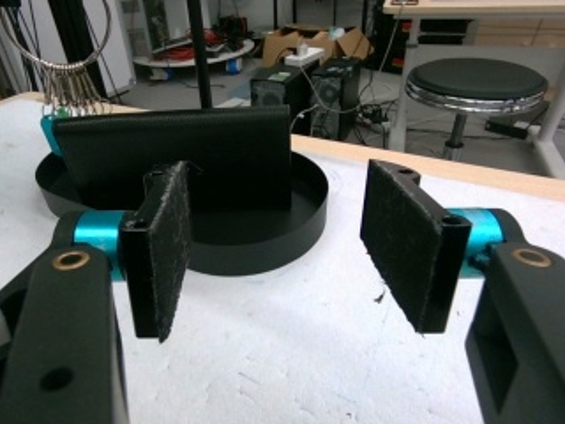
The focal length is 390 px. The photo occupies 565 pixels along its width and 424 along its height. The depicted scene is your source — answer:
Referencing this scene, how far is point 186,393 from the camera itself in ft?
0.682

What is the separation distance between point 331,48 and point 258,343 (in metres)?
2.364

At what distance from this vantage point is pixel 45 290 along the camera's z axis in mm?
61

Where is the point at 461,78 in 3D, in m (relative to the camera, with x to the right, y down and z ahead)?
(0.440, -0.330, 0.988)

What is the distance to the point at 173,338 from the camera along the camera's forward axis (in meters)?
0.236

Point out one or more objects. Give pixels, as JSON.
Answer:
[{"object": "ring", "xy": [62, 53]}, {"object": "tray", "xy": [262, 239]}]

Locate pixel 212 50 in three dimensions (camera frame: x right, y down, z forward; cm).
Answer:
(-53.7, -124.0, 290.0)

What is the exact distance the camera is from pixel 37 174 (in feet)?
1.149

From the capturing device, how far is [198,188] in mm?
324

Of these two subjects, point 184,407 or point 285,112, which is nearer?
point 184,407

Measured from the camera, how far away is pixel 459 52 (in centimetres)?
157.2

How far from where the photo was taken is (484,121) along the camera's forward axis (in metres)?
2.036

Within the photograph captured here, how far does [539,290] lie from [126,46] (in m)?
2.785

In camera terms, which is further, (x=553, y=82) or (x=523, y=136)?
(x=523, y=136)

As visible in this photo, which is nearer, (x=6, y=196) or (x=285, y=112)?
(x=285, y=112)

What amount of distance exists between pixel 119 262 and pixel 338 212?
10.85 inches

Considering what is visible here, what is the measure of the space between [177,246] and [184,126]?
0.692 ft

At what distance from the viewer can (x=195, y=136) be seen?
0.293 meters
